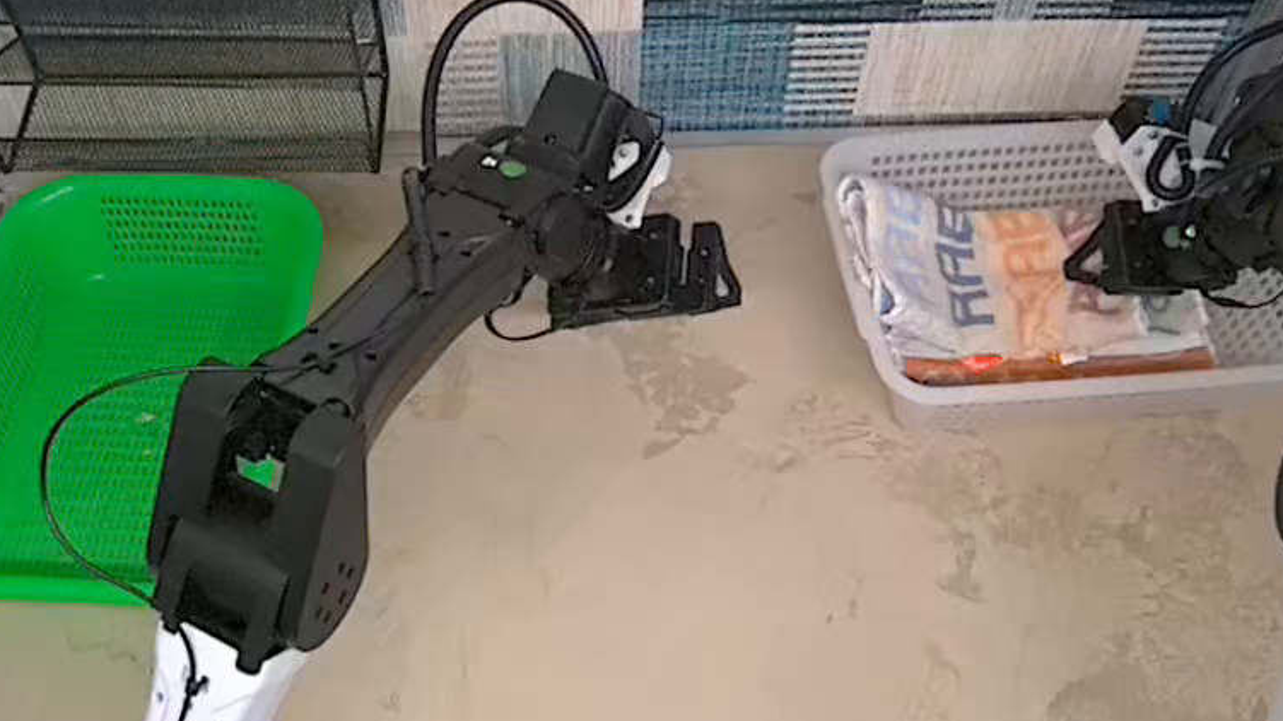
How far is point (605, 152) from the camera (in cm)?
83.2
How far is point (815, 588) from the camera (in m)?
0.946
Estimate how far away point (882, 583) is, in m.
0.947
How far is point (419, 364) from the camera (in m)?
0.682
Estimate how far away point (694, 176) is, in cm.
120.8
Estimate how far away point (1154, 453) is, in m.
1.018
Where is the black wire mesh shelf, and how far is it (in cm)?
(240, 23), 115.6 cm
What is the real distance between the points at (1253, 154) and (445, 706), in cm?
63.3
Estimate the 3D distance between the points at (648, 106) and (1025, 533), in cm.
51.9
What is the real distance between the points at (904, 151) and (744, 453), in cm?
29.0
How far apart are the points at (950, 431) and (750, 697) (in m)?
0.286
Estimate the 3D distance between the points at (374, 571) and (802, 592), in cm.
31.4
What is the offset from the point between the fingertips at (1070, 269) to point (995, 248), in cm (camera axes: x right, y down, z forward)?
-5.7, -1.7, 1.1
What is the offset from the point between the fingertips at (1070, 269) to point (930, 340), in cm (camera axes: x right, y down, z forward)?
-12.5, 5.5, -4.5
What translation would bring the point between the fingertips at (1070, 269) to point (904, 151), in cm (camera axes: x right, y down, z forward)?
-12.1, -9.8, 4.4
